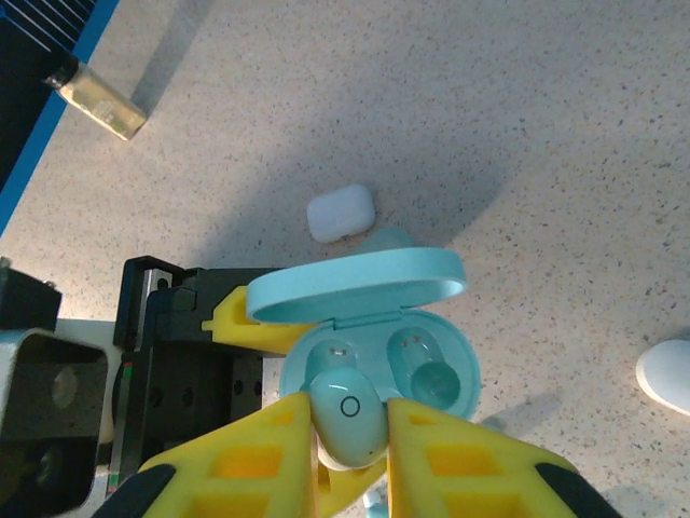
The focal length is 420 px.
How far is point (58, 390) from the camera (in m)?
0.10
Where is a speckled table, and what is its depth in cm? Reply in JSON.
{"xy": [518, 130], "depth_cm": 35.2}
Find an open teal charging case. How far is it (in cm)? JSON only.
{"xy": [431, 337], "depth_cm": 12.3}
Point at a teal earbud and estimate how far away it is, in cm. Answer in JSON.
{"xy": [346, 423], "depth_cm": 8.4}
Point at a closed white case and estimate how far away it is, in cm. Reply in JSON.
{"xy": [341, 213], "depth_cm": 36.2}
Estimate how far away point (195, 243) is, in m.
0.43
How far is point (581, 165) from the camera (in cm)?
32.5
